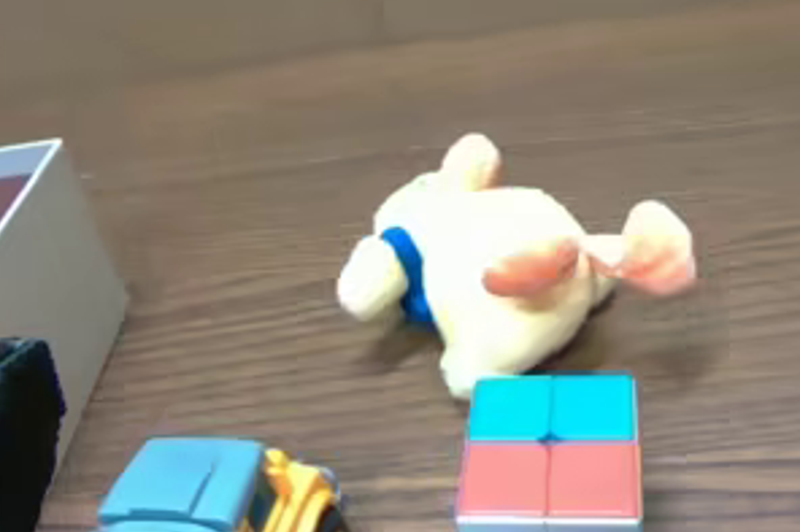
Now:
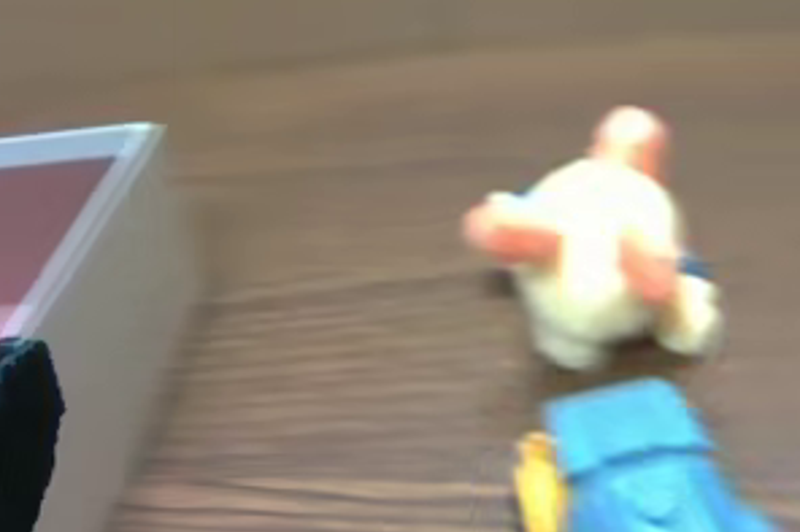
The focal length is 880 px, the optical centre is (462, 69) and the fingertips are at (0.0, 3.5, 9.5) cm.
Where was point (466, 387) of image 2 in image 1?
[394, 382]
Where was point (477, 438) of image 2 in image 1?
[406, 432]
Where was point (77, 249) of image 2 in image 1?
out of view
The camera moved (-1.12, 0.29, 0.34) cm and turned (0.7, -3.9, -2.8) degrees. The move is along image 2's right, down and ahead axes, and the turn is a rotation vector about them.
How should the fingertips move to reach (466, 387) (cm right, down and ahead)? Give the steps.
In image 1: (394, 382)
Lens distortion: small
Without the rotation = (394, 382) rotated by (-0.7, 3.9, 2.8) degrees = (438, 391)
Shift in x = 438 - 466 = -28 px
Pixels from centre = 438 - 462 = -24 px
Depth = (focal length · move right - pixels from centre · move ahead) / shift = (880 · (-1.12) - (-24) · 0.34) / (-28) = (-985.6 - (-8.16)) / (-28) = -977.44 / (-28) = 34.9 cm
Right of the camera = (x - centre x) · depth / focal length = (466 - 462) · 34.9 / 880 = 0.2 cm
Down from the camera = (y - centre y) · depth / focal length = (387 - 69) · 34.9 / 880 = 12.6 cm
Offset = (right, down, depth) - fingertips = (0.2, 12.6, 34.9) - (0.0, 3.5, 9.5) = (0.2, 9.1, 25.4) cm
Would closing now pinch that exact spot? no
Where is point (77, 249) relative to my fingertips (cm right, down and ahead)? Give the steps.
In image 1: out of view, so can't triangulate
Estimated depth ≈ 31.4 cm
Right of the camera ≈ -13.9 cm
Down from the camera ≈ 6.5 cm
Offset = (right, down, depth) - fingertips = (-13.9, 6.5, 31.4) - (0.0, 3.5, 9.5) = (-13.9, 3.0, 21.9) cm
Would closing now pinch that exact spot? no
